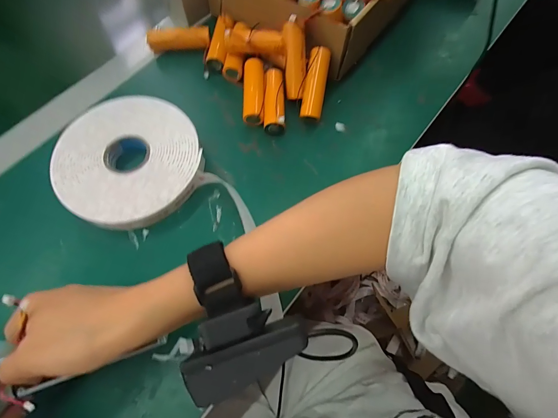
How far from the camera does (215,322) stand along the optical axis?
0.166 metres

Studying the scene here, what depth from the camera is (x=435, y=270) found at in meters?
0.172

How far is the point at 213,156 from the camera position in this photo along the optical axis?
31.7cm

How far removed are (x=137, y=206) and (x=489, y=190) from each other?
0.262m

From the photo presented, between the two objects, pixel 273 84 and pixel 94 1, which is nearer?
pixel 273 84

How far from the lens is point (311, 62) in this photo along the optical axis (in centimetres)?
32.4

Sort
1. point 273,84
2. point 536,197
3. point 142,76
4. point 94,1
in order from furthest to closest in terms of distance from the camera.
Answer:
point 94,1
point 142,76
point 273,84
point 536,197

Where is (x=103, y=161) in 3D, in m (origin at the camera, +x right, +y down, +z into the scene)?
(-0.166, -0.045, 0.294)

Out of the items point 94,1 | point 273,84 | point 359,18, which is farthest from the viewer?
point 94,1

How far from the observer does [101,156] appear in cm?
29.5

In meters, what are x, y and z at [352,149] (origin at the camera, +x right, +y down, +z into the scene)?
(0.077, -0.063, 0.326)

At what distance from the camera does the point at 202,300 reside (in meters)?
0.177

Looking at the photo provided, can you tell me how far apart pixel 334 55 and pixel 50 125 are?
1.050ft

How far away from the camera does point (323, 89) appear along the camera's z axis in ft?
1.067

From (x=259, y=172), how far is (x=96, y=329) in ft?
0.631

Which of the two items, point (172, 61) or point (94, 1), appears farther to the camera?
point (94, 1)

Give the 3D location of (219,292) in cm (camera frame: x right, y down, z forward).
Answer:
(-3.4, 4.8, 17.9)

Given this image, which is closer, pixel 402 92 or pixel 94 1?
pixel 402 92

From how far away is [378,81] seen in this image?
0.365 metres

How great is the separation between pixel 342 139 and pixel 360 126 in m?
0.028

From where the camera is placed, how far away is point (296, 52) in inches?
12.45

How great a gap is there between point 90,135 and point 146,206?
9.8 centimetres

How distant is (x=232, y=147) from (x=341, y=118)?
4.85 inches
